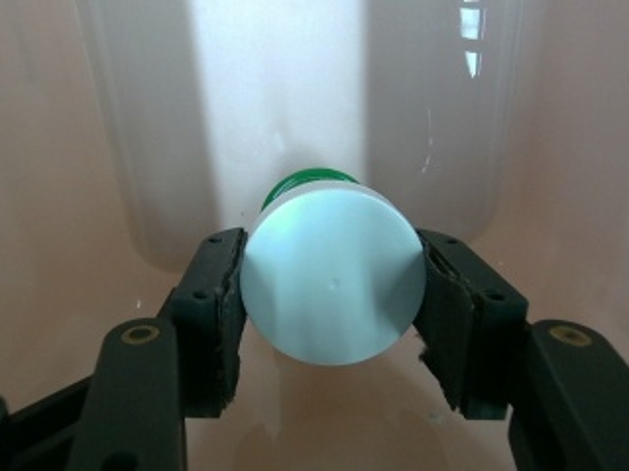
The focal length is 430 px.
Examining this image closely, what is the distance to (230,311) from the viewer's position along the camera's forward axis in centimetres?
7.9

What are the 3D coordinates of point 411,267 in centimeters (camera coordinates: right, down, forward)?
(2.0, 0.7, 9.1)

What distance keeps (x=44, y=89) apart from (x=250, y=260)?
4.21 inches

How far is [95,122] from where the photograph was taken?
144mm

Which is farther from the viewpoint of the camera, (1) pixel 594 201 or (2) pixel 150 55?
(1) pixel 594 201

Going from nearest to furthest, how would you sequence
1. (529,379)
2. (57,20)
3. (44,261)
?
(529,379) → (57,20) → (44,261)

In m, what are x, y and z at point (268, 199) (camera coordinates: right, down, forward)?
(-0.017, -0.013, 0.157)

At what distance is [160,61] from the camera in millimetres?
139

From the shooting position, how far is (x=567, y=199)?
6.85 inches

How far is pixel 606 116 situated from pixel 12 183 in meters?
0.218

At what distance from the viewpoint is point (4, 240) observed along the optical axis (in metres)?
0.155

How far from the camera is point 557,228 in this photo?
0.179 metres

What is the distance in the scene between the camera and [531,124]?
0.160 metres

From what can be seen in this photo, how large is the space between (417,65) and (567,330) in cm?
10.7

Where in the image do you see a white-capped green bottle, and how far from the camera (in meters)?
(331, 275), 0.089 meters

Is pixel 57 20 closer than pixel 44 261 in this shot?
Yes

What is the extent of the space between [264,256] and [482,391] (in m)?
0.047

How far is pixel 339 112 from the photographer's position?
0.497 ft
